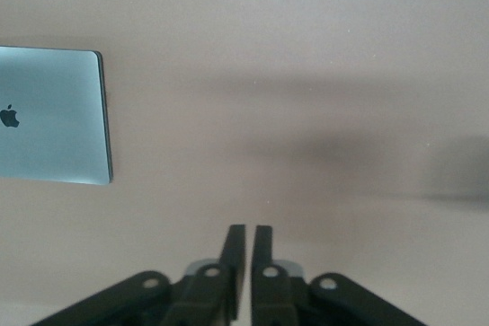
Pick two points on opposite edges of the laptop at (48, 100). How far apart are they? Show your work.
Physical span ≈ 21.3 cm
Opposite edges: (48, 48), (48, 180)
Span in pixels = 180 - 48 = 132 px
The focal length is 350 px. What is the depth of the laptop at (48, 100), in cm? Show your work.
Depth = focal length · physical span / span in pixels = 350 · 21.3 / 132 = 56.5 cm
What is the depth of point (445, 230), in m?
0.542
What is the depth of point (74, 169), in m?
0.553
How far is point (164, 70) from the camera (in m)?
0.505
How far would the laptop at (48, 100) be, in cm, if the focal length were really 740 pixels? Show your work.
Depth = focal length · physical span / span in pixels = 740 · 21.3 / 132 = 119.4 cm
